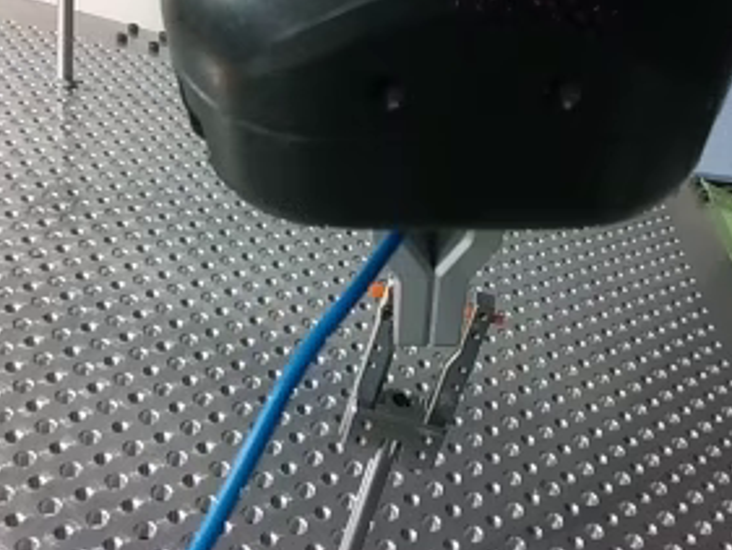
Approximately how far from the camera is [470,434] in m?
0.417

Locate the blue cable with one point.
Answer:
(277, 400)

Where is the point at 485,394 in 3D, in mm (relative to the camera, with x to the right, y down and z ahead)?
(68, 68, 445)

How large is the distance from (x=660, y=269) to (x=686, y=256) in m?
0.045

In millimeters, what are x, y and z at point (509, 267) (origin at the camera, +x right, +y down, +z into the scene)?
(103, -6, 565)

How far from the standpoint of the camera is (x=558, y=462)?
41.3 centimetres

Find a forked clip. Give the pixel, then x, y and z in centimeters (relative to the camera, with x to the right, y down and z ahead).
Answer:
[402,405], at (1.1, 4.0, 24.4)

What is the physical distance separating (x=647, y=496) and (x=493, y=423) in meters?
0.086

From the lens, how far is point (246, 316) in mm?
453

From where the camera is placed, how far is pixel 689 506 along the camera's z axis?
409mm

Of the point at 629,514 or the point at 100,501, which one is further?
the point at 629,514

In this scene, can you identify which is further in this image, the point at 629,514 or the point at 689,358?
the point at 689,358

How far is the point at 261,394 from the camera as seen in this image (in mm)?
405

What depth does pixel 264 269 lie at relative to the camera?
49.5 cm

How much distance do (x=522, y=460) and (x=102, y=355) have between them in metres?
0.221

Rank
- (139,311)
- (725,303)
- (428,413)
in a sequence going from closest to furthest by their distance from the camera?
(428,413) → (139,311) → (725,303)

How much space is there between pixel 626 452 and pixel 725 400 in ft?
0.339

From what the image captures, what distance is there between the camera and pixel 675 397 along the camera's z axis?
484mm

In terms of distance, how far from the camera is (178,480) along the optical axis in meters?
0.350
